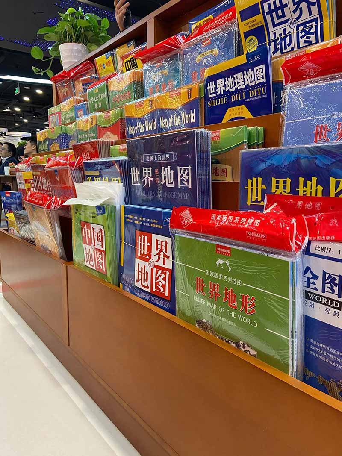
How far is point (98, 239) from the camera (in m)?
1.083
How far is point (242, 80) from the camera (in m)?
0.839
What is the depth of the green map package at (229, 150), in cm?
84.1
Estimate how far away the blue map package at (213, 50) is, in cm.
103.1
